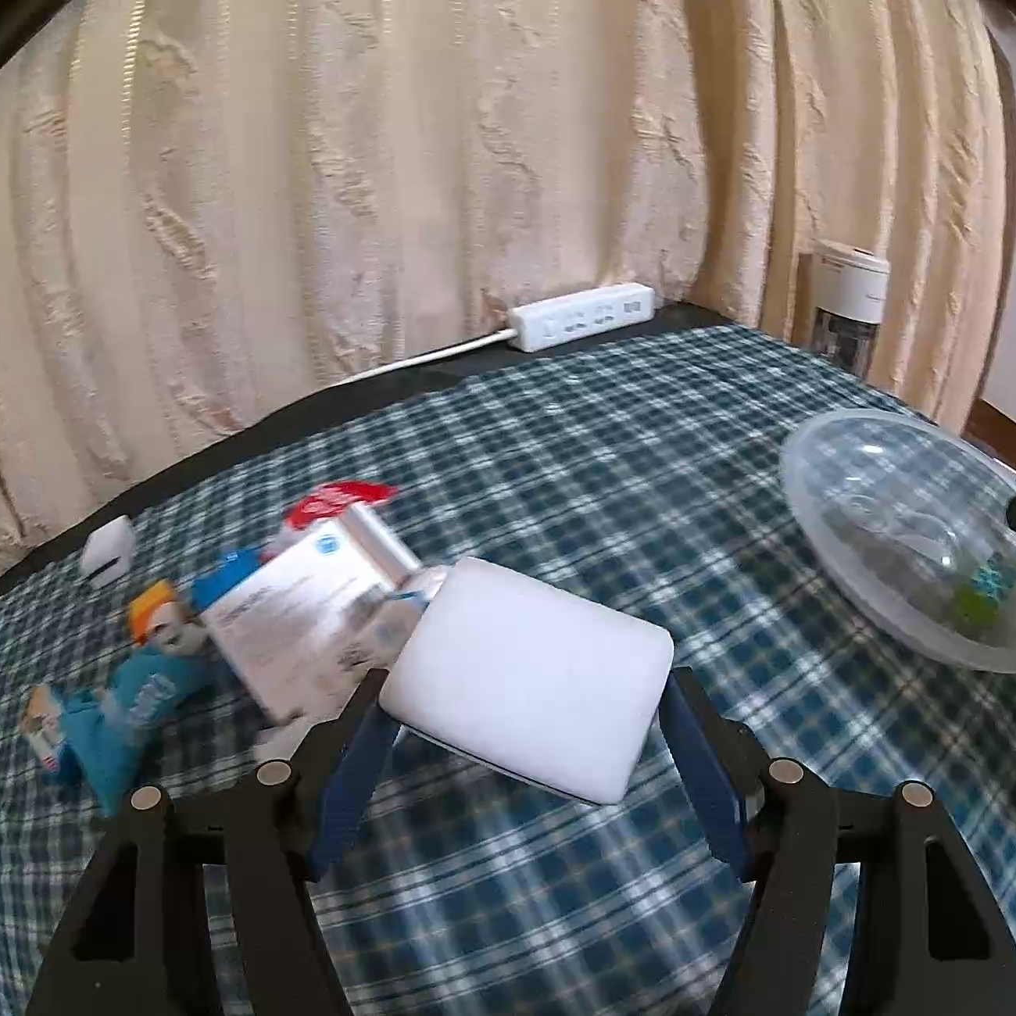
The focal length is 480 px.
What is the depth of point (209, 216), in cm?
26.9
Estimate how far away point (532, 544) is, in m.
0.268
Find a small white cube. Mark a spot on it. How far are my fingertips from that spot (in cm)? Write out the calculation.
Where the fingertips would meet: at (532, 674), depth: about 13.1 cm
Small white cube: at (540, 682), depth: about 10.3 cm
Forward = object depth - fingertip depth = 10.3 - 13.1 = -2.8 cm
Right of the fingertips: about 0.2 cm
Down from the fingertips: about -0.5 cm
Total distance = sqrt(forward^2 + right^2 + down^2) = sqrt((-2.8)^2 + 0.2^2 + (-0.5)^2) = 2.9 cm
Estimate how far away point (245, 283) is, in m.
0.330
